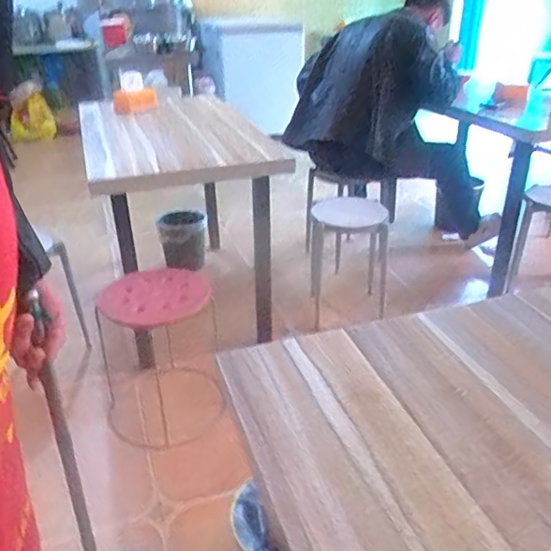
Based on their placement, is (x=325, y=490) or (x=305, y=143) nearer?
(x=325, y=490)

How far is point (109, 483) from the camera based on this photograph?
152.4cm

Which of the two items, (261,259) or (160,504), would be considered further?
(261,259)

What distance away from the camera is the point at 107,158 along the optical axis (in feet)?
5.82

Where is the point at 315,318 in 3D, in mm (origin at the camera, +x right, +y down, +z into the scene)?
(155, 166, 2162)

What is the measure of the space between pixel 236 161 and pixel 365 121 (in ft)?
2.77

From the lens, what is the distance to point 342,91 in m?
2.53

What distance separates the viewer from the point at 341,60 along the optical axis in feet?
8.40

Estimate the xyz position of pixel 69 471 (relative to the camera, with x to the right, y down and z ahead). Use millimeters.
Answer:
(-270, 257, 729)

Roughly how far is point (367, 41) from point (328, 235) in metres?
0.89

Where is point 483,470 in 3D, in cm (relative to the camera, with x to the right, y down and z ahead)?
(23.0, 21.7, 61.7)

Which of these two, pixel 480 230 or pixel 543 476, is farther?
pixel 480 230

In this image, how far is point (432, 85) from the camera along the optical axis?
2.19 meters

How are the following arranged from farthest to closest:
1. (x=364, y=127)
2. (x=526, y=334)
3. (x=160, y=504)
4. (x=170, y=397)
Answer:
(x=364, y=127)
(x=170, y=397)
(x=160, y=504)
(x=526, y=334)

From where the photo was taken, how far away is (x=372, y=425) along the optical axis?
677 millimetres

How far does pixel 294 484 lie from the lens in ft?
1.96

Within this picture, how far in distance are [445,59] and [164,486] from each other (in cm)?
191.3

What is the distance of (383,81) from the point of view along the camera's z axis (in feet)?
7.80

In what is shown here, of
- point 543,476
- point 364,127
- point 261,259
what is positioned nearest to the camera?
point 543,476

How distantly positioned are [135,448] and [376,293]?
1.19 metres

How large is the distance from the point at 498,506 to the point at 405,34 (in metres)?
2.31

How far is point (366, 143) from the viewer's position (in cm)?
236.8

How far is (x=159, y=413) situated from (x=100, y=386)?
0.22 meters
